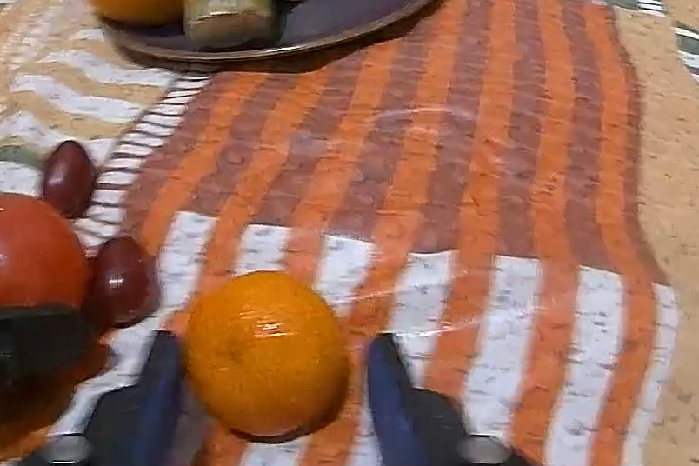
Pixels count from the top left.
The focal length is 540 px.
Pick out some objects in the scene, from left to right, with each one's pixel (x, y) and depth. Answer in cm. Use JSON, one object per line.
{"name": "dark red date", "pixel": [69, 176], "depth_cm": 17.5}
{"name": "dark red date", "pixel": [123, 290], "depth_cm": 14.4}
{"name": "orange fruit", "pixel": [265, 356], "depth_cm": 10.8}

